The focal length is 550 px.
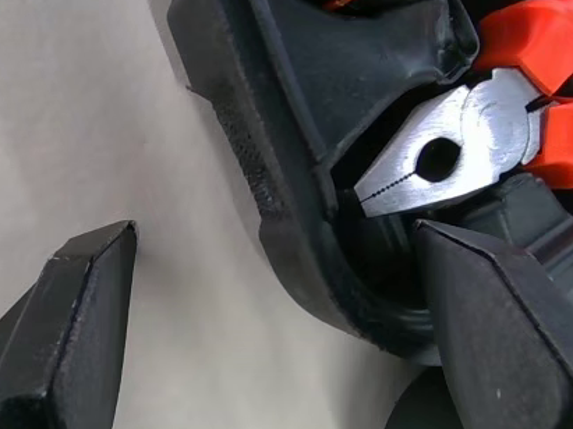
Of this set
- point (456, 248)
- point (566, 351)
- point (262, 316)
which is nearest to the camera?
point (566, 351)

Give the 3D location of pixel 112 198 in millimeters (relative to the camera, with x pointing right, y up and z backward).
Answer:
(-33, 3, -103)

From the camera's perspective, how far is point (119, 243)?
0.090 metres

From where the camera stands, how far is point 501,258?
8.2cm

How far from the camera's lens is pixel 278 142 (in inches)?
3.48

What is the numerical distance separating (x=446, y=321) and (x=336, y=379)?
45mm

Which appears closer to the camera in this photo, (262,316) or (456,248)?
(456,248)

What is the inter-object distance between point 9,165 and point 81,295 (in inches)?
1.47

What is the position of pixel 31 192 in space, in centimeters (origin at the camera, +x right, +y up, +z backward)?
(-4.6, 0.4, -9.6)

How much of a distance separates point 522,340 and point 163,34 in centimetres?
8.3

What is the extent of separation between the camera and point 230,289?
0.383ft

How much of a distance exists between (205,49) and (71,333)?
0.051 metres

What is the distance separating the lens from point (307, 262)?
94mm

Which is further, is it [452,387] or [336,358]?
[336,358]

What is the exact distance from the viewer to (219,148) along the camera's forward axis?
0.376 feet

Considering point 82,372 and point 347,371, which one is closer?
point 82,372

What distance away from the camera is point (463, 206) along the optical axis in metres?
0.117

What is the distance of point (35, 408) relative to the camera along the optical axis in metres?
0.058

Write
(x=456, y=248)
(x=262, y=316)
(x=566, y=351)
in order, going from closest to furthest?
(x=566, y=351)
(x=456, y=248)
(x=262, y=316)

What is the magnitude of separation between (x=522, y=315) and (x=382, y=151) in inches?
1.68

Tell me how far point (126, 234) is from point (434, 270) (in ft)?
0.179

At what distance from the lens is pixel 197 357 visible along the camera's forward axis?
0.113 m

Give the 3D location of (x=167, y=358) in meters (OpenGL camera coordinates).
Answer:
(-0.024, -0.029, -0.109)
